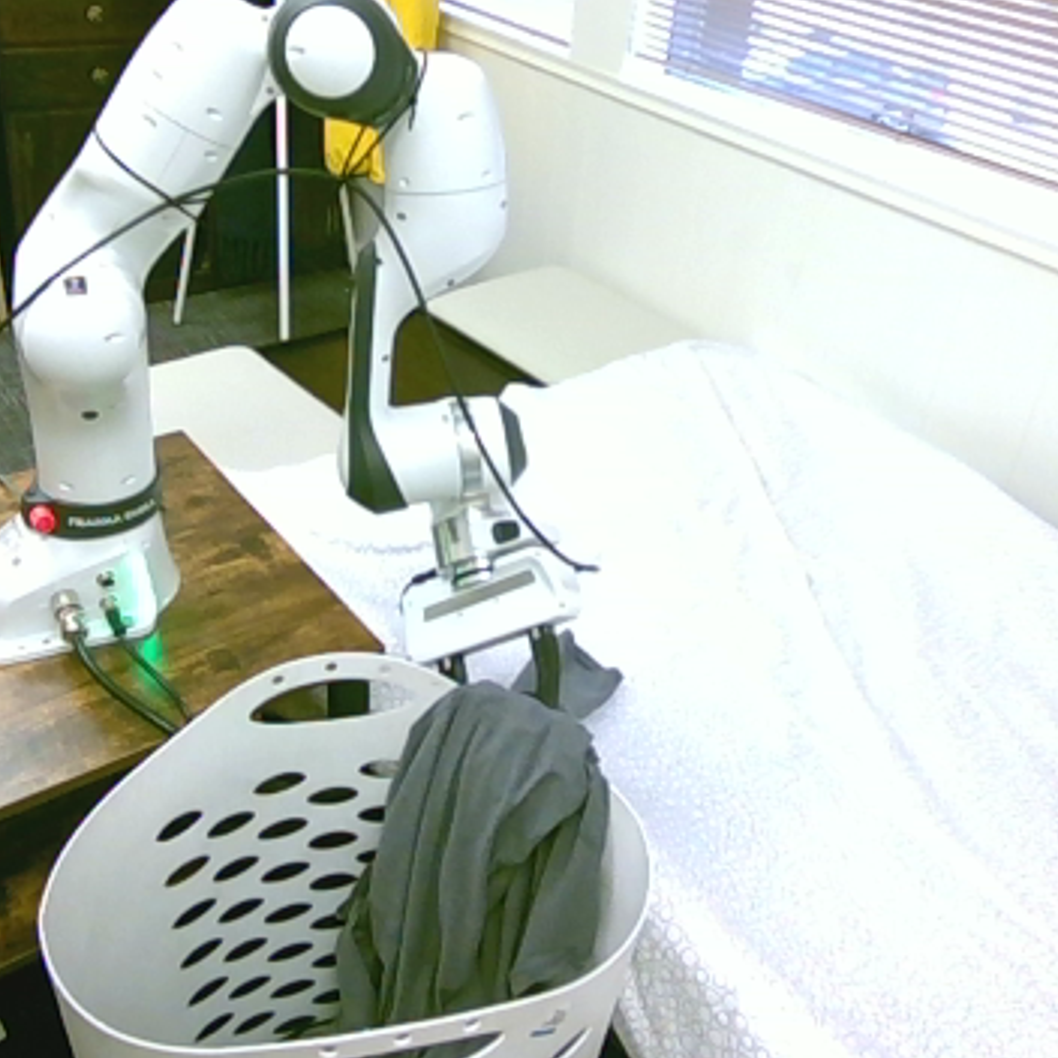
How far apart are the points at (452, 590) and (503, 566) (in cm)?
6.9
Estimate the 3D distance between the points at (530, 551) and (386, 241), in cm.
32.6
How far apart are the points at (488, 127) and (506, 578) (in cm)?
43.2
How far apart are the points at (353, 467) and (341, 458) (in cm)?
2.4
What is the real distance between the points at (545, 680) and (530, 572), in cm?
10.5
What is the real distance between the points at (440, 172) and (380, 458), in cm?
26.8
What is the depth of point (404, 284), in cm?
104.9
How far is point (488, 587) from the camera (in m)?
1.180
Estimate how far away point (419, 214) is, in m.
1.025
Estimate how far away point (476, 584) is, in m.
1.186
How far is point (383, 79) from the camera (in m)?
0.935
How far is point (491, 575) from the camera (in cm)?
117.7
